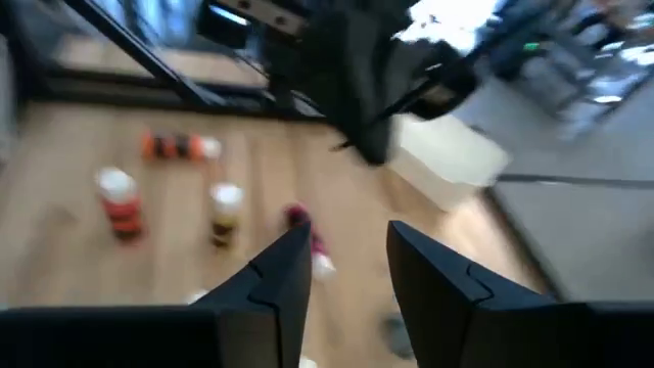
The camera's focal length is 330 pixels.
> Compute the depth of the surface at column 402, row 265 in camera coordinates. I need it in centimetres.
about 9.0 centimetres
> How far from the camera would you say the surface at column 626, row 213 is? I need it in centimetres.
about 220.9 centimetres
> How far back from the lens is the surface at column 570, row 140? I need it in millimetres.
about 2705 millimetres
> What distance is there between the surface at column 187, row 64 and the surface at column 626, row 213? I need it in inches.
about 111.0 inches
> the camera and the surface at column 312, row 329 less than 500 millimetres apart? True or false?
true
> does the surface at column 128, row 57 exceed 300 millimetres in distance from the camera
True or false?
true
